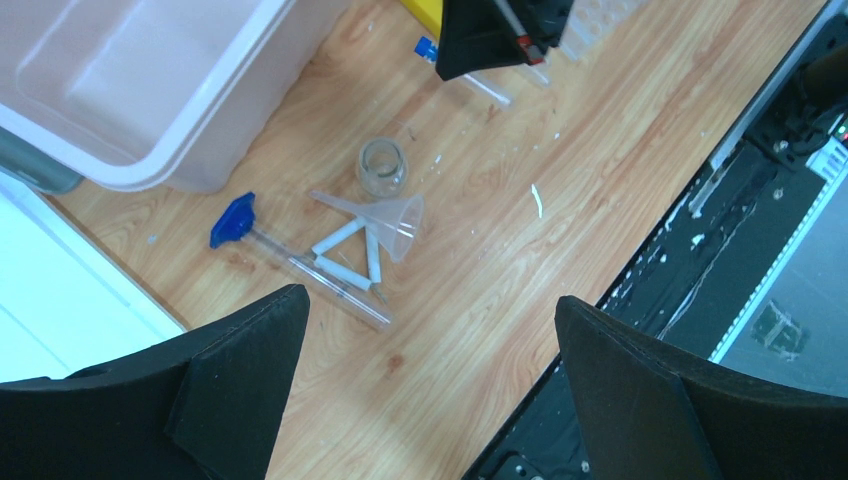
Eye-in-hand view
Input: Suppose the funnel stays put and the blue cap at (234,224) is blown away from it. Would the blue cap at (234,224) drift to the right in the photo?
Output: No.
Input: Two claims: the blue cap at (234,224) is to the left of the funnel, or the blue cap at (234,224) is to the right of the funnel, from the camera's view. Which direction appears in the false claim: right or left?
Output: Right.
